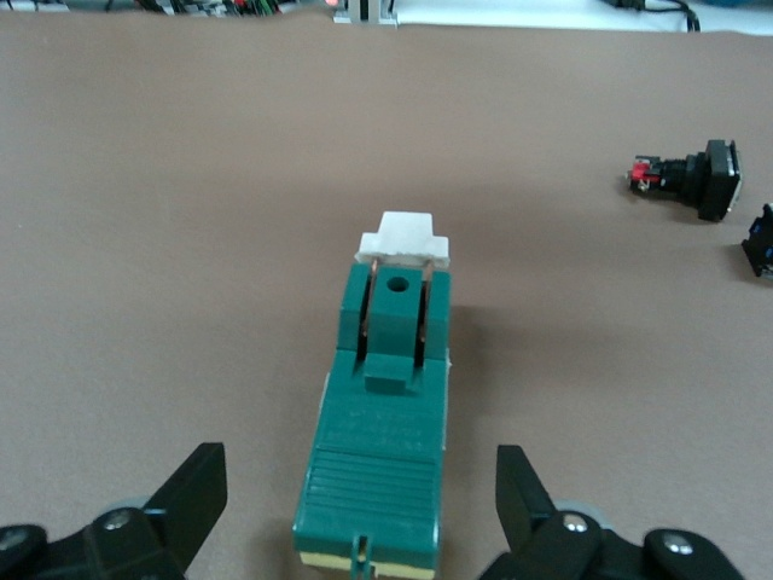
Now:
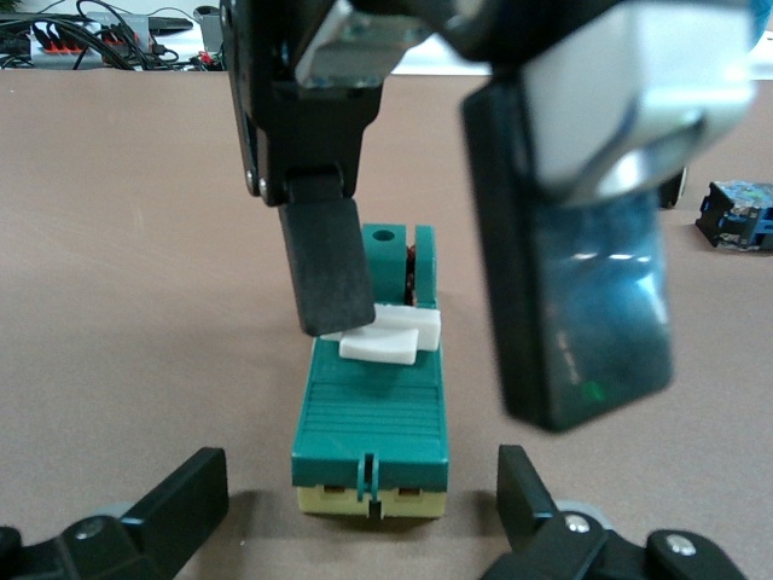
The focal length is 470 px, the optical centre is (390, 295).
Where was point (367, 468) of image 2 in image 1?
[361, 545]
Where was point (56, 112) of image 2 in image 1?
[87, 70]
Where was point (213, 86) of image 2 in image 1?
[247, 38]
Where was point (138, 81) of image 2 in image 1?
[169, 29]
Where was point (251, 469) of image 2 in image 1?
[260, 512]
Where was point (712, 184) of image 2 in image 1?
[766, 205]
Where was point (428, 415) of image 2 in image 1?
[422, 495]
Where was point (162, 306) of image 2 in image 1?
[185, 320]
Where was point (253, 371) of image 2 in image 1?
[267, 402]
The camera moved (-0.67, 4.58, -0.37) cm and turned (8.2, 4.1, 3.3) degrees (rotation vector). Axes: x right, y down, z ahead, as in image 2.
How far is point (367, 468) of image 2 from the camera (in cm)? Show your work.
In image 1: (361, 545)
Lens distortion: small
Without the rotation = (361, 545) rotated by (-8.2, -4.1, -3.3) degrees = (341, 644)
Shift in y = 644 - 468 = 176 px
Pixels from centre = 644 - 295 = 349 px
Depth = (focal length × move down - pixels from centre × move ahead) / shift = (470 × 4.58 - 349 × (-0.37)) / 176 = (2152.6 - (-129.13)) / 176 = 2281.73 / 176 = 13.0 cm
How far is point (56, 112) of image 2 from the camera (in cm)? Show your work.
In image 1: (87, 70)
Lens distortion: small
Without the rotation = (87, 70) rotated by (-8.2, -4.1, -3.3) degrees = (45, 157)
Shift in y = 157 - 112 = 45 px
Pixels from centre = 157 - 295 = -138 px
Depth = (focal length × move down - pixels from centre × move ahead) / shift = (470 × 4.58 - (-138) × (-0.37)) / 45 = (2152.6 - 51.06) / 45 = 2101.54 / 45 = 46.7 cm
